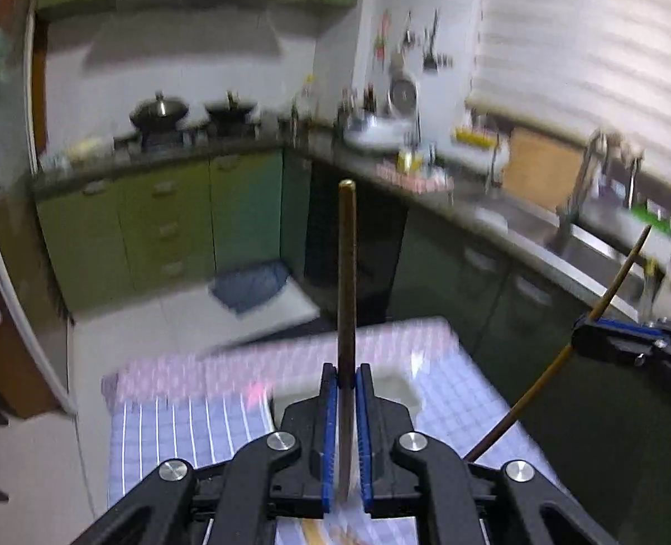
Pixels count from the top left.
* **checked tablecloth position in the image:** (169, 444)
